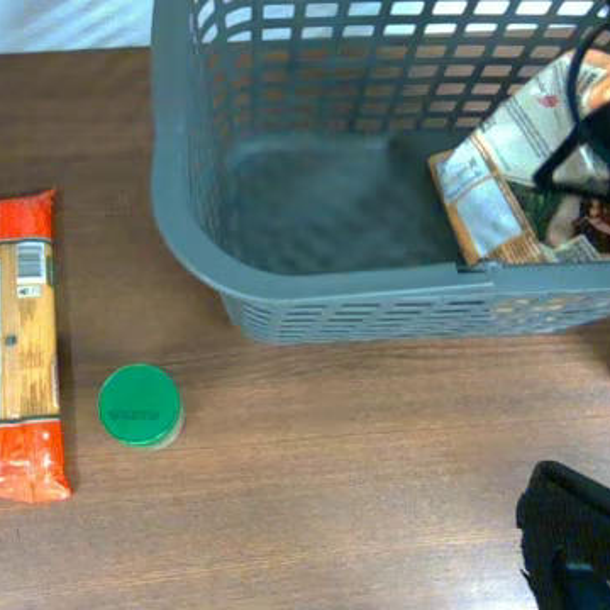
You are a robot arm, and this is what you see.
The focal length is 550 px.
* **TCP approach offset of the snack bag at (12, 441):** 31.3 centimetres.
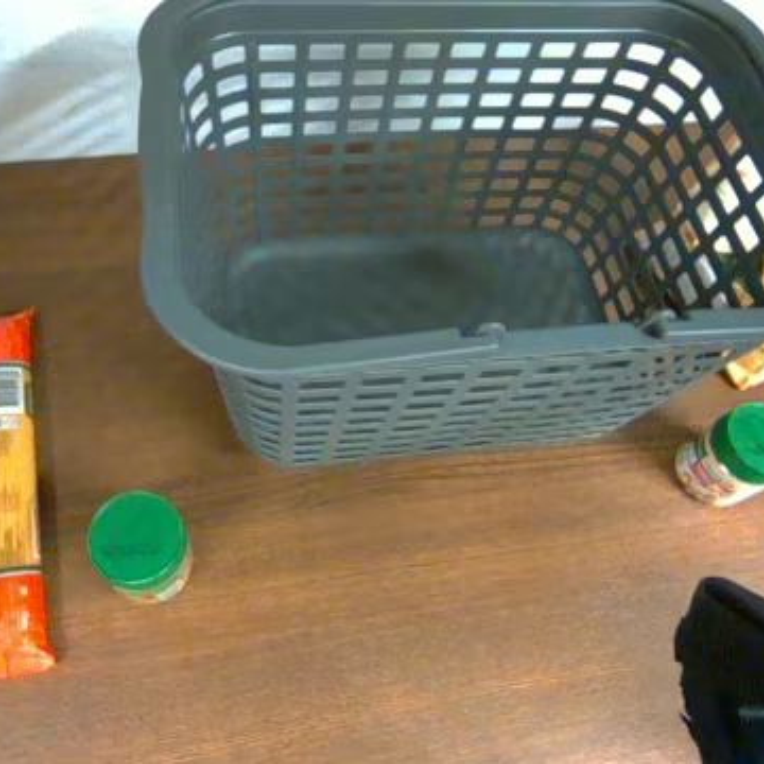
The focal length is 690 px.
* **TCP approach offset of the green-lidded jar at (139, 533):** 31.3 centimetres.
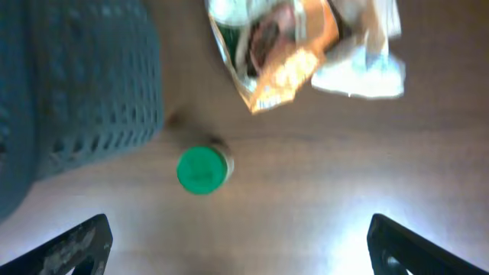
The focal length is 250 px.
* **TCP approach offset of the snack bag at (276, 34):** 18.5 centimetres.
